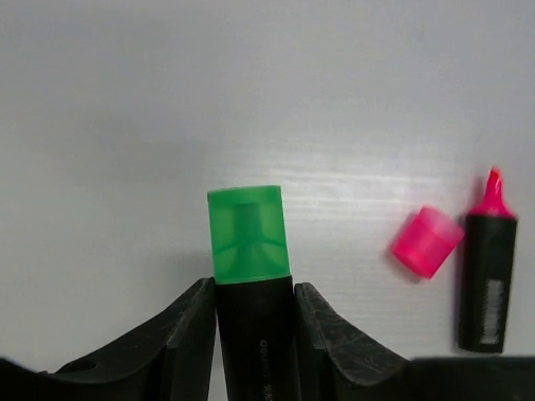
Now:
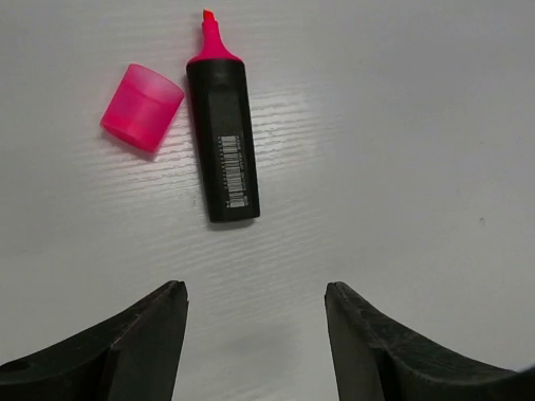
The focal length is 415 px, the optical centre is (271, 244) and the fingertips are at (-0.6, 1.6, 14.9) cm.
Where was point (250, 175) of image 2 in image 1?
[503, 316]
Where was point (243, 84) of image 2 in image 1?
[513, 237]
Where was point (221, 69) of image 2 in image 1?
[499, 223]
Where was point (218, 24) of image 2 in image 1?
[502, 182]
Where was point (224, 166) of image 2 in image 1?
[486, 306]
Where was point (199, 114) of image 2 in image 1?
[470, 255]
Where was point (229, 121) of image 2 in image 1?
[496, 267]
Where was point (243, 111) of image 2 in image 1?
[509, 260]
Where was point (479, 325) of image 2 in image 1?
out of view
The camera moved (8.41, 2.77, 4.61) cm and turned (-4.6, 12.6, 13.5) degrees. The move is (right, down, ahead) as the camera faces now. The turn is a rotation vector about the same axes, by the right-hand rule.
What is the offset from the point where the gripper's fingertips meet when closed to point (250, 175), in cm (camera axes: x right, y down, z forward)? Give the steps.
In image 1: (503, 316)
Lens distortion: small
With the camera's turn undone = (503, 316) rotated by (4.6, -12.6, -13.5) degrees = (400, 237)
Disparity in x = 400 - 250 = 150 px
Pixels from centre = 400 - 271 = 129 px
Depth = (focal length * move right - pixels from centre * move ahead) / disparity = (415 * 8.41 - 129 * 4.61) / 150 = (3490.15 - 594.69) / 150 = 2895.46 / 150 = 19.3 cm
Right of the camera = (x - centre x) * depth / focal length = (250 - 271) * 19.3 / 415 = -1.0 cm
Down from the camera = (y - centre y) * depth / focal length = (175 - 244) * 19.3 / 415 = -3.2 cm
From the fingertips = (right, down, depth) - fingertips = (-1.0, -3.2, 19.3) - (-0.6, 1.6, 14.9) = (-0.4, -4.8, 4.4) cm
Between the fingers? no
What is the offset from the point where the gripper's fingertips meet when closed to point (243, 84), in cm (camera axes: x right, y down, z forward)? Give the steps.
In image 1: (513, 237)
Lens distortion: small
With the camera's turn undone = (513, 237) rotated by (4.6, -12.6, -13.5) degrees = (394, 164)
Disparity in x = 394 - 243 = 151 px
Pixels from centre = 394 - 271 = 123 px
Depth = (focal length * move right - pixels from centre * move ahead) / disparity = (415 * 8.41 - 123 * 4.61) / 151 = (3490.15 - 567.03) / 151 = 2923.12 / 151 = 19.4 cm
Right of the camera = (x - centre x) * depth / focal length = (243 - 271) * 19.4 / 415 = -1.3 cm
Down from the camera = (y - centre y) * depth / focal length = (84 - 244) * 19.4 / 415 = -7.5 cm
From the fingertips = (right, down, depth) - fingertips = (-1.3, -7.5, 19.4) - (-0.6, 1.6, 14.9) = (-0.7, -9.1, 4.5) cm
Between the fingers? no
